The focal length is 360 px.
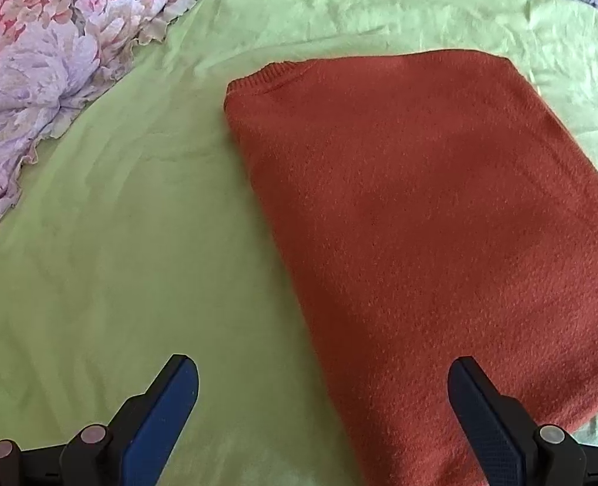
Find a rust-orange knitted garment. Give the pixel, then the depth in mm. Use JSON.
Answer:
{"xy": [434, 243], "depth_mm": 181}

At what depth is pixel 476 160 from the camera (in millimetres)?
205

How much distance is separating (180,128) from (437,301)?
253mm

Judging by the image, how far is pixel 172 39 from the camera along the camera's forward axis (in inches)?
14.98

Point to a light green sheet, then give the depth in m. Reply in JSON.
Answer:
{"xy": [93, 277], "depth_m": 0.229}

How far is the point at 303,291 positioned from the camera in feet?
0.611

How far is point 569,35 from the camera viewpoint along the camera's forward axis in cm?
32.2

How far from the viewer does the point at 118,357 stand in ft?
0.650

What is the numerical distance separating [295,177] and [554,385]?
0.611 feet

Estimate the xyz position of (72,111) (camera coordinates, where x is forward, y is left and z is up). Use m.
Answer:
(0.335, 0.260, 0.151)

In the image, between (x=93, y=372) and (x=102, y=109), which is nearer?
(x=93, y=372)

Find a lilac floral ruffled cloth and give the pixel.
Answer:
(19, 72)

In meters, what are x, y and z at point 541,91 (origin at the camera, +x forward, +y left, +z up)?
(0.309, -0.264, 0.172)

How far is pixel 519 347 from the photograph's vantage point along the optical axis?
0.491ft

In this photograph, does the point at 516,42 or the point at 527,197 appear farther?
the point at 516,42

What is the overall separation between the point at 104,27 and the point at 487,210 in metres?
0.460

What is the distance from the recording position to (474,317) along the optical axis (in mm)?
158

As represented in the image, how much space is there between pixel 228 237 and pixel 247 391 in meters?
0.100

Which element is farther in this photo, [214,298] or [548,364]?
[214,298]

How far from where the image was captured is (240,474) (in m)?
0.160
